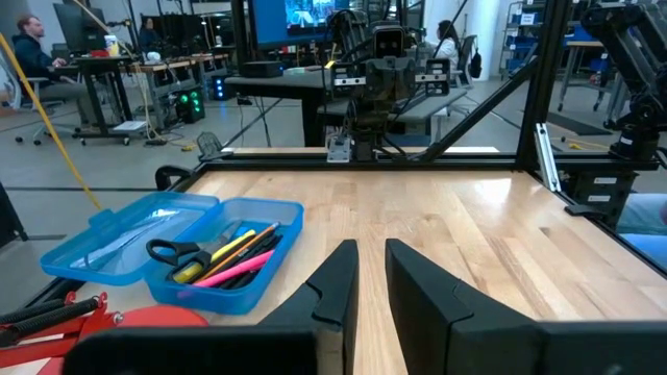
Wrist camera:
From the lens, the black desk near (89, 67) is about 383.6 centimeters away.
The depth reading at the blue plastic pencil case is 48.1 centimeters.
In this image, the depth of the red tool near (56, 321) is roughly 22.1 centimeters.
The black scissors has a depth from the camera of 42.0 centimeters.
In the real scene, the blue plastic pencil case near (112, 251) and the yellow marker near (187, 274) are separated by 15.2 centimeters, point to point.
